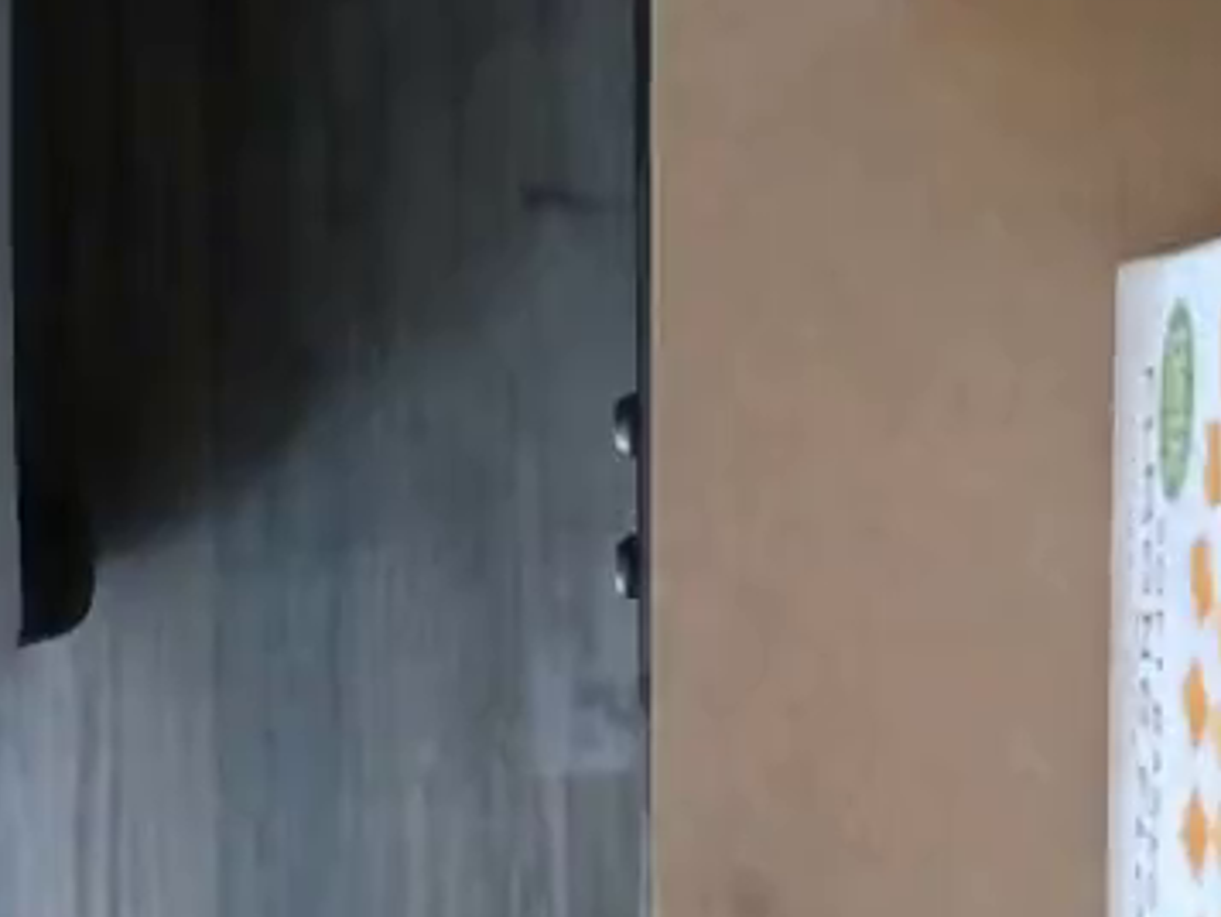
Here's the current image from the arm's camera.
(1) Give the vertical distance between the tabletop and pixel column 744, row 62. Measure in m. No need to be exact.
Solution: 0.00 m
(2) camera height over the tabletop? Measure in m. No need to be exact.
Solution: 0.25 m
